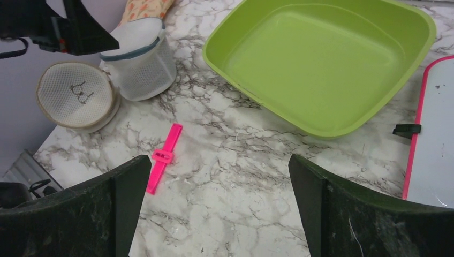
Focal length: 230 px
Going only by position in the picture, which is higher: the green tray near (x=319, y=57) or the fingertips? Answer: the green tray near (x=319, y=57)
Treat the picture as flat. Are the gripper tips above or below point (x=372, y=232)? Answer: above
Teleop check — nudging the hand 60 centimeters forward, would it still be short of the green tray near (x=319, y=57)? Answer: no
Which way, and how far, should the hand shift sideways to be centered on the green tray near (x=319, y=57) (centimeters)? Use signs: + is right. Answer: +19.8
